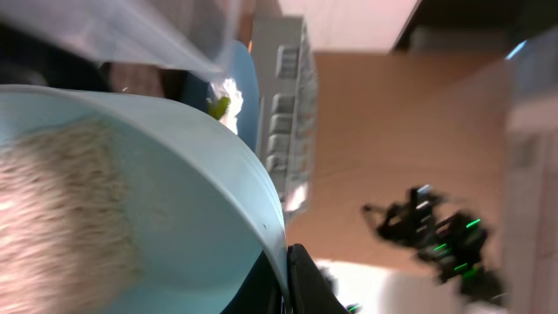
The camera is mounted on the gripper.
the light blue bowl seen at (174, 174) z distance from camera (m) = 0.12
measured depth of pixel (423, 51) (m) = 1.03
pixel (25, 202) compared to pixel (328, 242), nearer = pixel (25, 202)
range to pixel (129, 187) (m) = 0.13
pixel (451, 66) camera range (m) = 1.02
